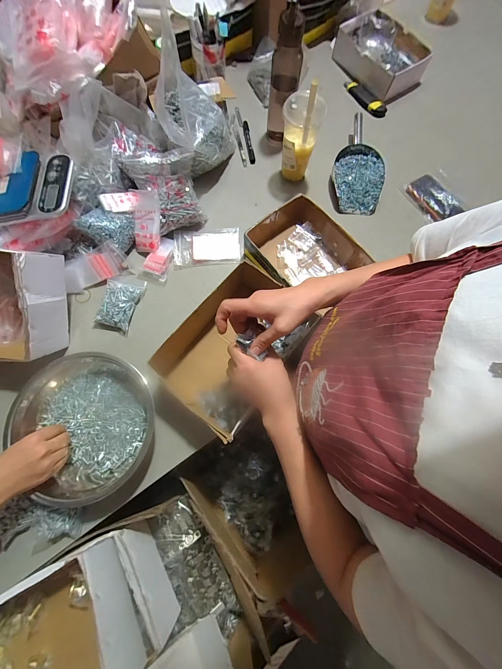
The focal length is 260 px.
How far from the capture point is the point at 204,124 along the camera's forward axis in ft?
1.86

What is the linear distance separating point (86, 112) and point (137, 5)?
393 mm

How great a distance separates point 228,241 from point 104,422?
473 millimetres

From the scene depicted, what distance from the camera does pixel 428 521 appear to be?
0.17 meters

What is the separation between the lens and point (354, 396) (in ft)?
0.87

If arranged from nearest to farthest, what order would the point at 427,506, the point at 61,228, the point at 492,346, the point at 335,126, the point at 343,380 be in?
the point at 427,506 → the point at 492,346 → the point at 343,380 → the point at 61,228 → the point at 335,126

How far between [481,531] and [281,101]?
0.94m

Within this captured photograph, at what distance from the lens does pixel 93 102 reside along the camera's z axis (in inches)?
20.61

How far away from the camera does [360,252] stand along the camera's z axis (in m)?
0.56

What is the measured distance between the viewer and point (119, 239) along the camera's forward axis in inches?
22.50

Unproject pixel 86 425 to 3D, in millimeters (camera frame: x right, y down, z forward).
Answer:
(-320, 178, 503)

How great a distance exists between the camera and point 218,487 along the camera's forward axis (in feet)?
2.29

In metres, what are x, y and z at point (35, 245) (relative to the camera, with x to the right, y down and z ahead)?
(-0.441, -0.182, 0.529)

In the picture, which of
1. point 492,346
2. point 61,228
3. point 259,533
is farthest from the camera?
point 259,533

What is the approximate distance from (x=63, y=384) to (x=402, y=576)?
22.85 inches

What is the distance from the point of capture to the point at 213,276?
23.73 inches

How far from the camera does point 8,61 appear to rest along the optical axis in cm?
50.0

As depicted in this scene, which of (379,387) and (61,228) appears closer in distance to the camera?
(379,387)

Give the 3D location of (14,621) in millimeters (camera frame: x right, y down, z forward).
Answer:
(-398, 483, 433)

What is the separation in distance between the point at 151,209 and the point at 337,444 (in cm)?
57.6

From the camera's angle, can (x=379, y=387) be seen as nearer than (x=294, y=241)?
Yes

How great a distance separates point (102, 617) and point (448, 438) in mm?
518

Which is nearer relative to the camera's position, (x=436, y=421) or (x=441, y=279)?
(x=436, y=421)
